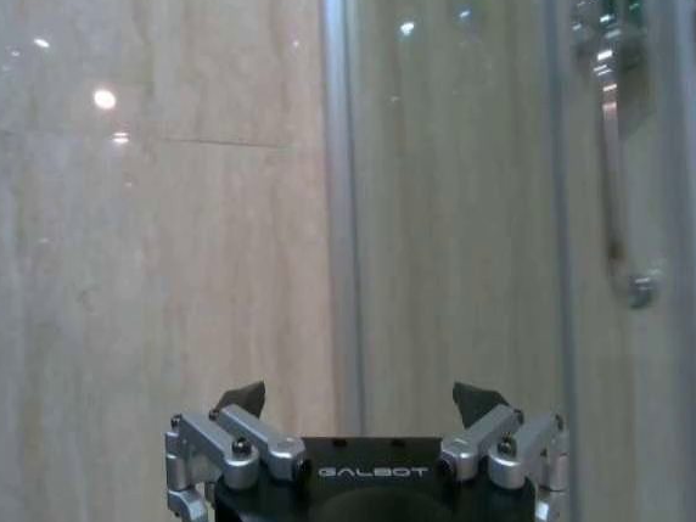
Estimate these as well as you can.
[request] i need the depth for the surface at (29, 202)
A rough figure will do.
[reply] 49 cm
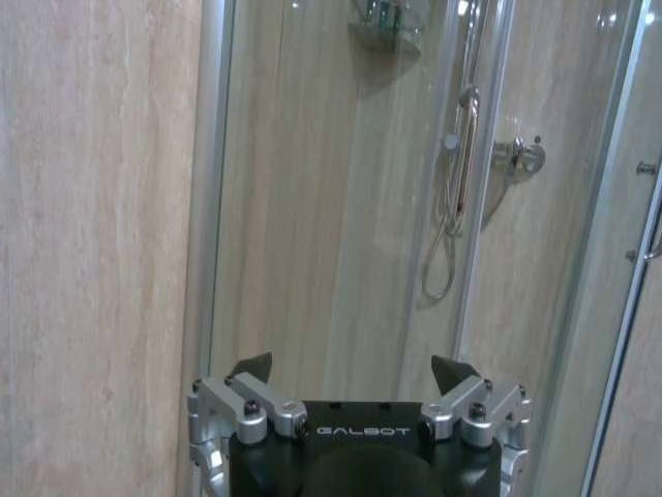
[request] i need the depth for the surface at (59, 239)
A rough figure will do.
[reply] 40 cm
